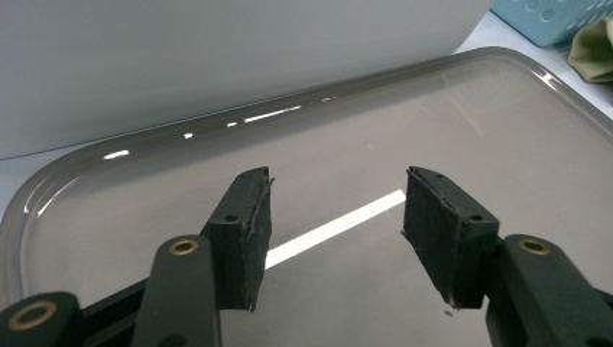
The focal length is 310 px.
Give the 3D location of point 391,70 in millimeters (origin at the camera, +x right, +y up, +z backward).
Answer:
(51, 63, -191)

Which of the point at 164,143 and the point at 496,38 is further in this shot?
the point at 496,38

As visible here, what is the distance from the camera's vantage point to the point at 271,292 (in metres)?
0.113

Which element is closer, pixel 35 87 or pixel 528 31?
pixel 35 87

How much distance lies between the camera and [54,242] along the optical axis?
0.109 metres

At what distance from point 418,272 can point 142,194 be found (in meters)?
0.115

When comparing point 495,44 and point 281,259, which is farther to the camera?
point 495,44

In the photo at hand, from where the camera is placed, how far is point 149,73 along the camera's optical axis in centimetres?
11.6

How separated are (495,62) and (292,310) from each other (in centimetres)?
22.2

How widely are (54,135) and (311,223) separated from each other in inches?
4.13

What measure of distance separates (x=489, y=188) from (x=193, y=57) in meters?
0.152

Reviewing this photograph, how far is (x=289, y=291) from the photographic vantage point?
0.114m

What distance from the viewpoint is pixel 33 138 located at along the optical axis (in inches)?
4.56

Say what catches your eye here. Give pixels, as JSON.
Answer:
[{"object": "clear lid", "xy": [434, 130]}]

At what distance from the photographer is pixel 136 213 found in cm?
11.9

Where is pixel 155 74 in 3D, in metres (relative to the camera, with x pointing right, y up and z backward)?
(-0.057, 0.037, -0.117)

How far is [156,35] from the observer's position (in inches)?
4.13

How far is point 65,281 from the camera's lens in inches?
4.05
